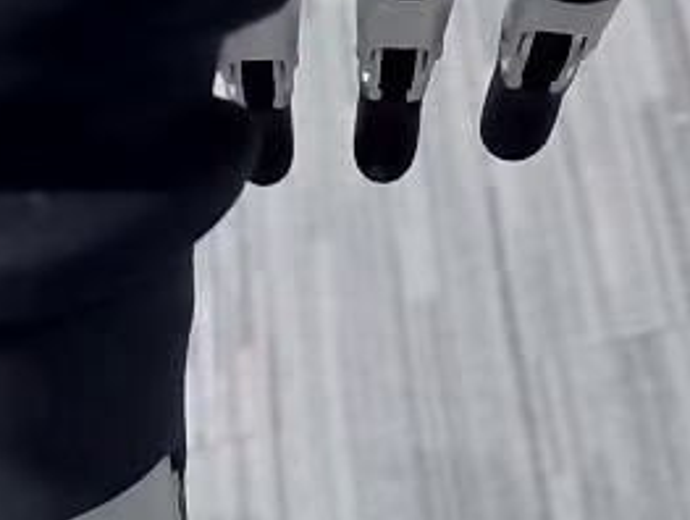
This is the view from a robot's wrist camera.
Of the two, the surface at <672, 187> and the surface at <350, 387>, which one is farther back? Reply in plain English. The surface at <350, 387> is the farther one.
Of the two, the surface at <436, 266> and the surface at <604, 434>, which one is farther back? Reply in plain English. The surface at <436, 266> is the farther one.
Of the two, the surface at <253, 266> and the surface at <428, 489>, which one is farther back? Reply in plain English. The surface at <253, 266> is the farther one.
